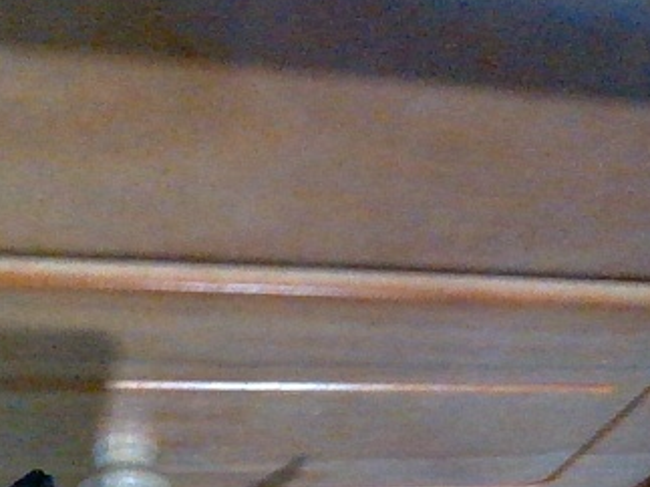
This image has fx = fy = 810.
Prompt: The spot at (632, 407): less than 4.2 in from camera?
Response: no

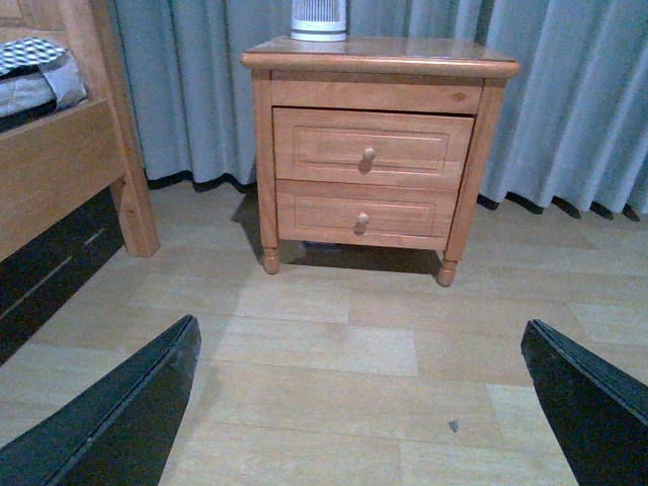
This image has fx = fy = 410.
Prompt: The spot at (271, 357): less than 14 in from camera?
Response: no

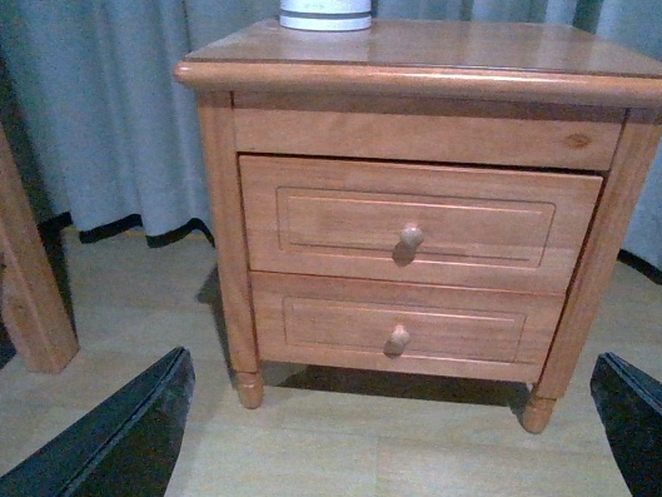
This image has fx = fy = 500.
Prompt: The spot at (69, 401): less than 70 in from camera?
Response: yes

